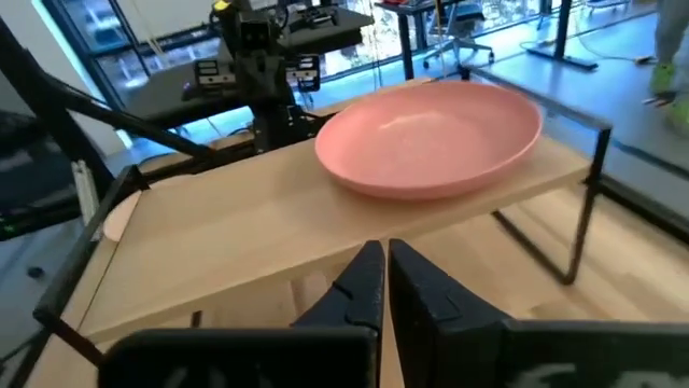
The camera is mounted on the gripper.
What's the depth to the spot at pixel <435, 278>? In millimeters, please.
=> 77 millimeters
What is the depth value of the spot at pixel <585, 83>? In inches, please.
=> 101.7 inches
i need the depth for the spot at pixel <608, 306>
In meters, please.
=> 0.326 meters
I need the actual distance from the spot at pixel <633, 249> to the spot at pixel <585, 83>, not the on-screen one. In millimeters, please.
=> 2782 millimeters
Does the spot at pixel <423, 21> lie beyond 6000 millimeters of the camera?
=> no
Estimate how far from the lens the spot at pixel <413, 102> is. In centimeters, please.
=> 39.2 centimeters
